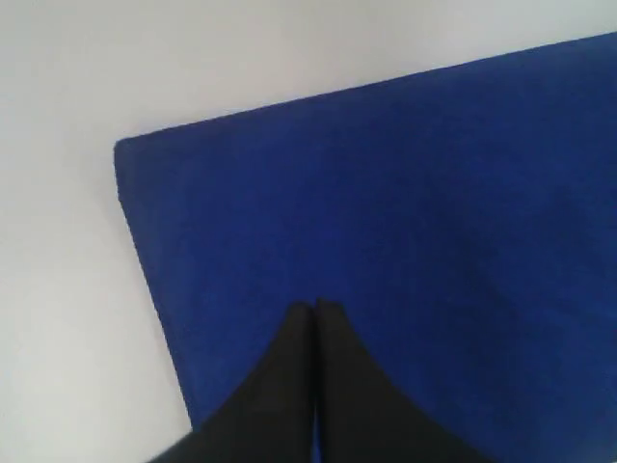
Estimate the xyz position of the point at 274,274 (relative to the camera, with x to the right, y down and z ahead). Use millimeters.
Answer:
(-20, 40, 293)

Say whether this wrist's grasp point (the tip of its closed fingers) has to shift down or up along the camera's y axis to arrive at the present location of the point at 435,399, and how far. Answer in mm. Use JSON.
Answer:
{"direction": "down", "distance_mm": 84}

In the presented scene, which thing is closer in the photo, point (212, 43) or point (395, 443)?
point (395, 443)

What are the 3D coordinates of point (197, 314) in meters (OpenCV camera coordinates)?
(-0.065, 0.062, 0.281)

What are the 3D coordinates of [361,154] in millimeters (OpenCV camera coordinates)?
(37, -37, 319)

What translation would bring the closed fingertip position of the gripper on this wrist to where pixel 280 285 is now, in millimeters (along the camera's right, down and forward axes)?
(-18, 15, 172)

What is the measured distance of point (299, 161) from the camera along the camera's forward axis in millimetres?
311

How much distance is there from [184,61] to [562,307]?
0.303 meters

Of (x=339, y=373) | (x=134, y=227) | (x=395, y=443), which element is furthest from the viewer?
(x=134, y=227)

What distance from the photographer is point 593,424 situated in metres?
0.306

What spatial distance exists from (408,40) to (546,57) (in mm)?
107

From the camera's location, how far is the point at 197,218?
0.956 feet

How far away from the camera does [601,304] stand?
0.324 metres

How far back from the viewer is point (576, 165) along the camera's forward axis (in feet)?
1.130

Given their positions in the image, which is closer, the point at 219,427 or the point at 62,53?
the point at 219,427

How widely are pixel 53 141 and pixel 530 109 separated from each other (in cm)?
32.6

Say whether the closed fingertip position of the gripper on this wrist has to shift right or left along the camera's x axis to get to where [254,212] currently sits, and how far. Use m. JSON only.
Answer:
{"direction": "left", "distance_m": 0.035}

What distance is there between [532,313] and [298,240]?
6.37 inches

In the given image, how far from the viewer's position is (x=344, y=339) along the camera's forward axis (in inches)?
3.76

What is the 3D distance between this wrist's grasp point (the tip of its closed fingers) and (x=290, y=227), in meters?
0.183

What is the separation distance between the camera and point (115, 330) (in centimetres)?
28.1

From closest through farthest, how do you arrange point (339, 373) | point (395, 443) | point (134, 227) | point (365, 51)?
point (395, 443)
point (339, 373)
point (134, 227)
point (365, 51)

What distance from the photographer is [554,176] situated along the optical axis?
0.340m

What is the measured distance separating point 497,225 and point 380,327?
4.27 inches

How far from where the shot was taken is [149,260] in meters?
0.285

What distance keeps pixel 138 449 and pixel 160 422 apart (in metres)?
0.018

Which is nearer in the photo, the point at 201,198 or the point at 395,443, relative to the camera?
the point at 395,443
